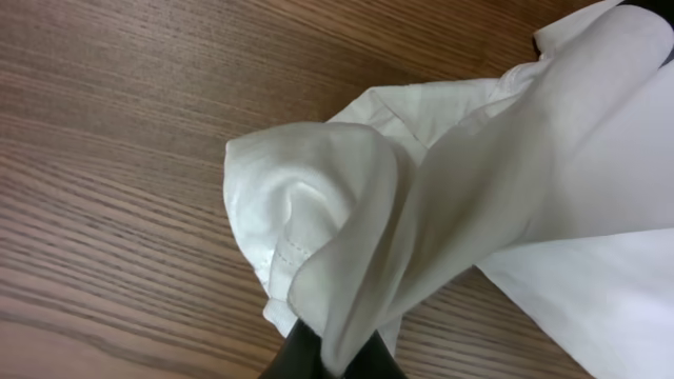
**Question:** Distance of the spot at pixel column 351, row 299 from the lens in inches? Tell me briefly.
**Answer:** 3.4 inches, roughly.

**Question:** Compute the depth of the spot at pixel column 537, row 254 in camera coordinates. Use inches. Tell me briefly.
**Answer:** 9.2 inches or so.

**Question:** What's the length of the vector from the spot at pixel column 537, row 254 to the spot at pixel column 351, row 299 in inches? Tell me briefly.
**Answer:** Estimated: 7.9 inches.

